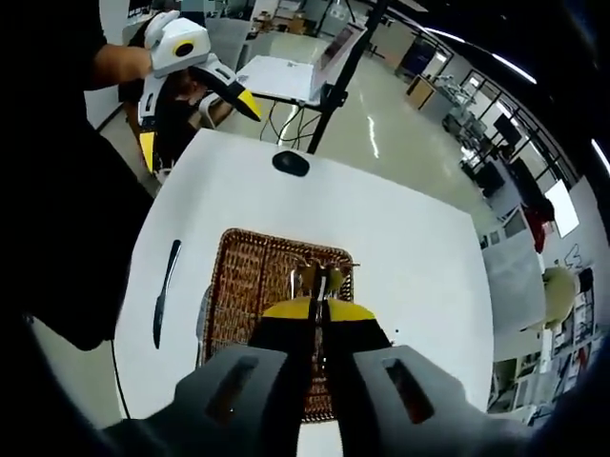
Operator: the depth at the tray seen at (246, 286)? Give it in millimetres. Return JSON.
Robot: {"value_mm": 344}
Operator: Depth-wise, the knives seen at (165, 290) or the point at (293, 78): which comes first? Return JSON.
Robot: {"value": "knives seen at (165, 290)"}
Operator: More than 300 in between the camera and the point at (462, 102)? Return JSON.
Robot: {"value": false}
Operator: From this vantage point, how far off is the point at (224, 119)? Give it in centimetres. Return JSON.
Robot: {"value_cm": 93.9}
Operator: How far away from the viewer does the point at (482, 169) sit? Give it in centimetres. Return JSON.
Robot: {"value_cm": 302.9}
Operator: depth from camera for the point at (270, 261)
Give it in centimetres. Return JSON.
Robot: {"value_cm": 38.6}
